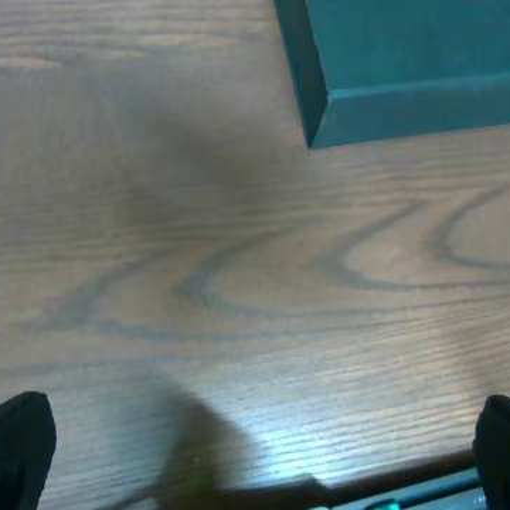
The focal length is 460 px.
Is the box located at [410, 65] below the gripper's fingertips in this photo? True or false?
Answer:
False.
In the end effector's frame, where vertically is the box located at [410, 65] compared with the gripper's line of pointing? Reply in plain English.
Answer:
4.9 centimeters up in the tool frame.
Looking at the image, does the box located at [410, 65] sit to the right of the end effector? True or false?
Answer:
true
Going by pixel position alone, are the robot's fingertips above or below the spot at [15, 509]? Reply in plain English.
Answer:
The robot's fingertips appear above the spot at [15, 509] in the image.
